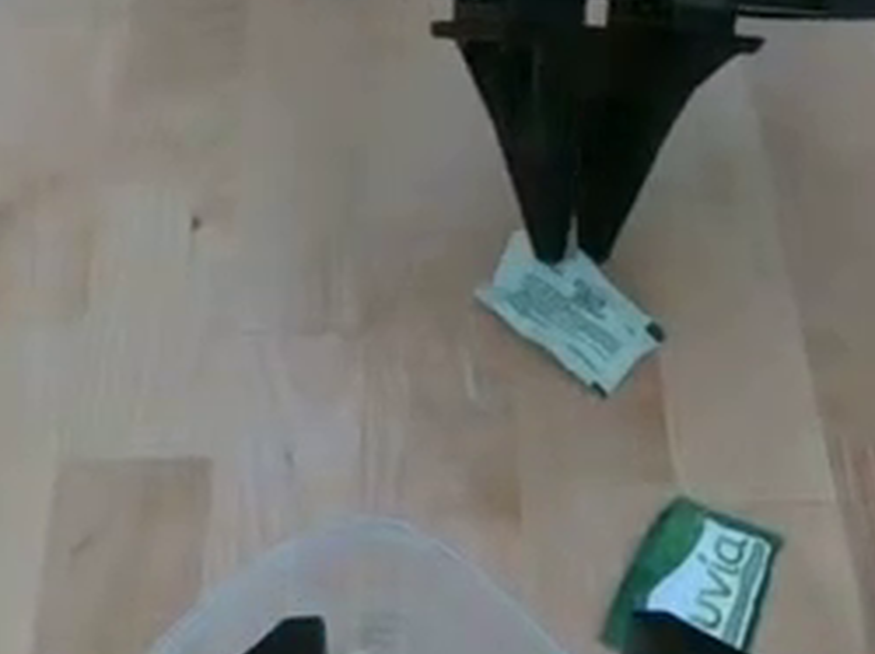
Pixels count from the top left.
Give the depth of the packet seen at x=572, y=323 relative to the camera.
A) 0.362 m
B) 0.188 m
A
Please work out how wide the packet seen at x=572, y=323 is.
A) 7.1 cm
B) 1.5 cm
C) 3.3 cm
C
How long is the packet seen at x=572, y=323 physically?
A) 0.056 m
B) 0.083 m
A
